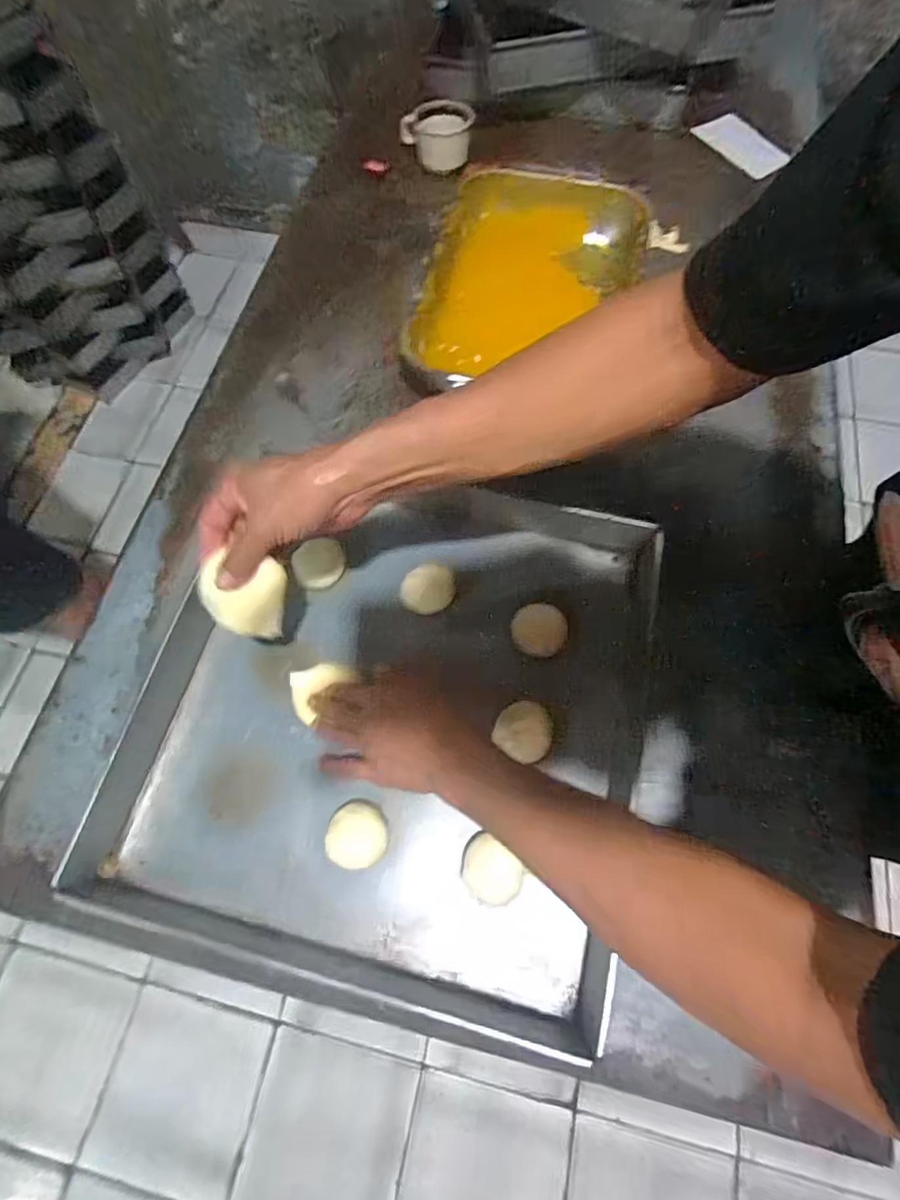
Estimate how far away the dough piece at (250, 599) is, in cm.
40.8
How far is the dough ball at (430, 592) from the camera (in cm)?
55.2
